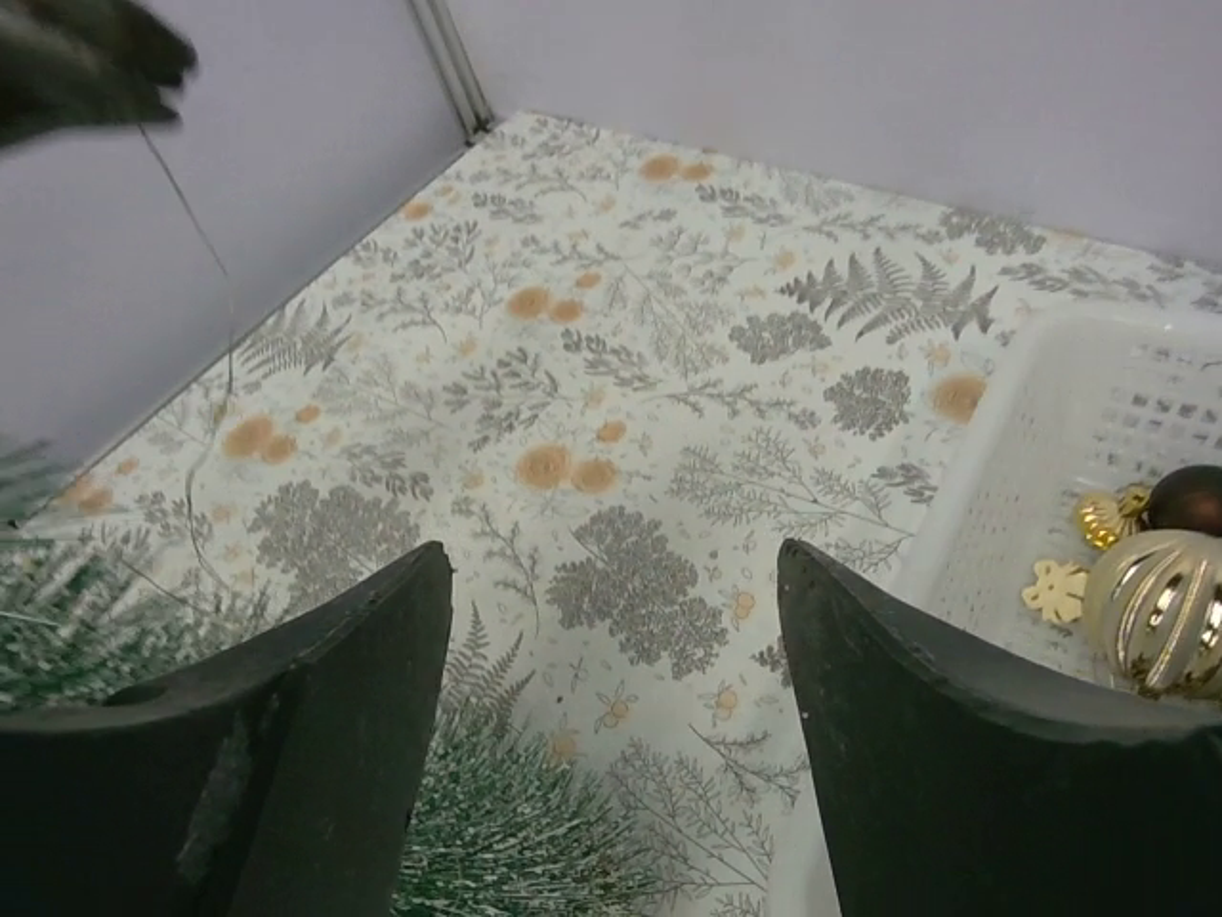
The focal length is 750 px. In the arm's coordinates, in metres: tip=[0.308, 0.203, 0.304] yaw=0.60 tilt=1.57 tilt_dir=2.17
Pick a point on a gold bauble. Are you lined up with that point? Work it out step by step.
Gold bauble: at (1156, 612)
Going straight down, the gripper lands at: (754, 874)
Error right in the picture ≈ 0.189 m
Error up in the picture ≈ 0.076 m
Picture right, in the arm's axes = (cos(yaw), sin(yaw)) = (cos(0.60), sin(0.60)) = (0.825, 0.565)
Picture up, in the arm's axes = (-sin(yaw), cos(yaw)) = (-0.565, 0.825)
Move = error right × picture right + error up × picture up = 0.189 × (0.825, 0.565) + 0.076 × (-0.565, 0.825) = (0.113, 0.169) m
Goal = tip + move = (0.308, 0.203) + (0.113, 0.169) = (0.421, 0.372) m
Length of the move = √(0.113² + 0.169²) = 0.203 m
Lined up (within 0.02 m)? 0.203 ≥ 0.02, so no
